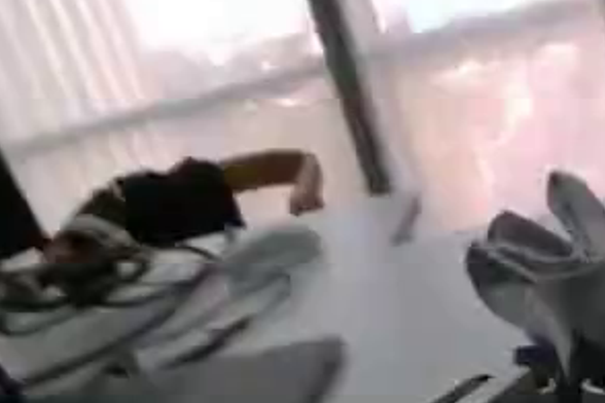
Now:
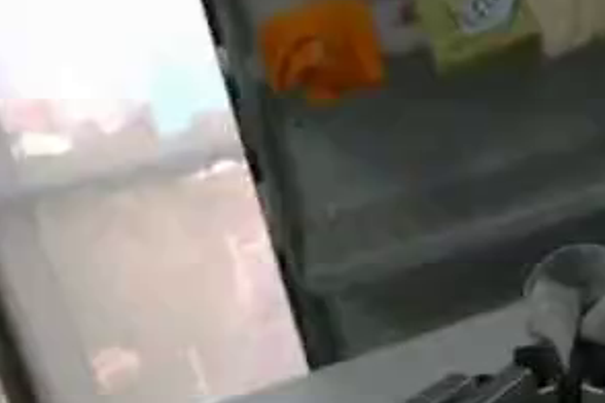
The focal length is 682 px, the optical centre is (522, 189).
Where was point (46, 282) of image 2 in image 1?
[408, 125]
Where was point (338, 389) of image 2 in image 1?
out of view
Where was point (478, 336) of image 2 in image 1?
out of view
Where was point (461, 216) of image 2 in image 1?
out of view
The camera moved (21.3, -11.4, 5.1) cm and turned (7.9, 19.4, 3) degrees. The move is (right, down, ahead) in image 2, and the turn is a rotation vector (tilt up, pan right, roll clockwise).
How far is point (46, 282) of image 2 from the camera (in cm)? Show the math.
In image 1: (408, 125)
Lens distortion: too large to triangulate
Depth by eye ≈ 155.9 cm
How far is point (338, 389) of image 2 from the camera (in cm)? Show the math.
In image 1: out of view, so can't triangulate
Depth by eye ≈ 57.9 cm
